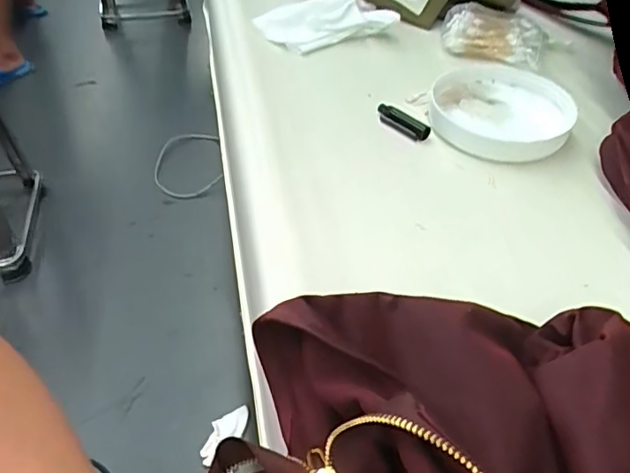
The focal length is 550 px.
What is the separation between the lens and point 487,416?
0.216m

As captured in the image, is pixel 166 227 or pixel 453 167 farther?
pixel 166 227

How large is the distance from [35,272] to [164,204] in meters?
0.372

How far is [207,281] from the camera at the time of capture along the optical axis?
1.289 m

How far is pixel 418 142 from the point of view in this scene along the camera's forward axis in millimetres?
429

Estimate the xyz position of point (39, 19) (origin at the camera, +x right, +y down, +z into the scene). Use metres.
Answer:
(-1.237, -0.972, 2.484)

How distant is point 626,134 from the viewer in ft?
1.298

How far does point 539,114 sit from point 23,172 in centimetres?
145.4

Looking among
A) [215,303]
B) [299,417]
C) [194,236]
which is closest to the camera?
[299,417]

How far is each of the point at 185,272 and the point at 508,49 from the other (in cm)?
100.5

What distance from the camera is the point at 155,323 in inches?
54.64

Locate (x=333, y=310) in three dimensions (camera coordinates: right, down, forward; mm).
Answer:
(8, 31, 232)

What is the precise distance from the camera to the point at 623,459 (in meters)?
0.200

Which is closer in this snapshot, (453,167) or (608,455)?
(608,455)

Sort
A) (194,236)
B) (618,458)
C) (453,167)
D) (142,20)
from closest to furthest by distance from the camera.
(618,458)
(453,167)
(194,236)
(142,20)

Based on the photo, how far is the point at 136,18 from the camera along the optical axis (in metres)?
2.068

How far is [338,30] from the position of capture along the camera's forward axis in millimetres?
529

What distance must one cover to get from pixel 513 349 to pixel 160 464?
0.985m

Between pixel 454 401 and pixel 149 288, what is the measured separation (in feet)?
4.266

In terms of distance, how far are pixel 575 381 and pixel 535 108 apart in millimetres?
287

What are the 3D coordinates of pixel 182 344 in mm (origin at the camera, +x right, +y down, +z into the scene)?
(-318, 259, 1326)

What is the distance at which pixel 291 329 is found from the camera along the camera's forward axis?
218mm
